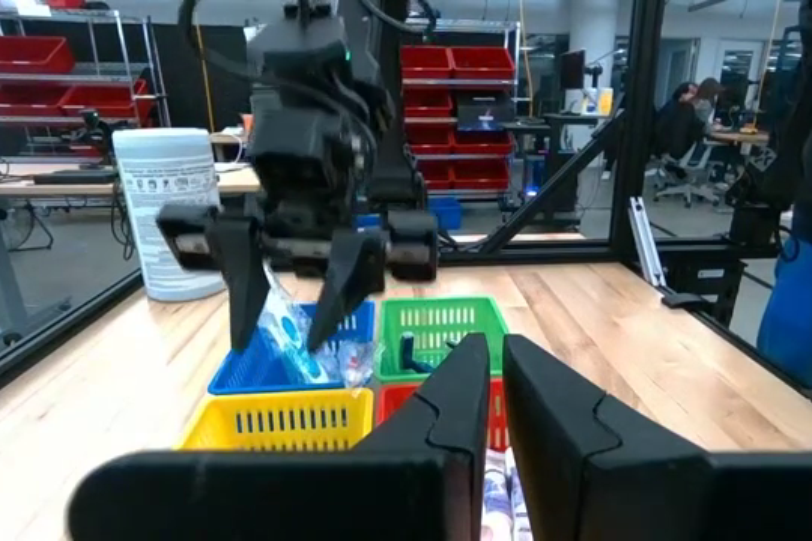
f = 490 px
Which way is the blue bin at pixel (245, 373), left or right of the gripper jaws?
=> left
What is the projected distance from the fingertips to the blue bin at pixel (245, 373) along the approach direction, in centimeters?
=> 23.3
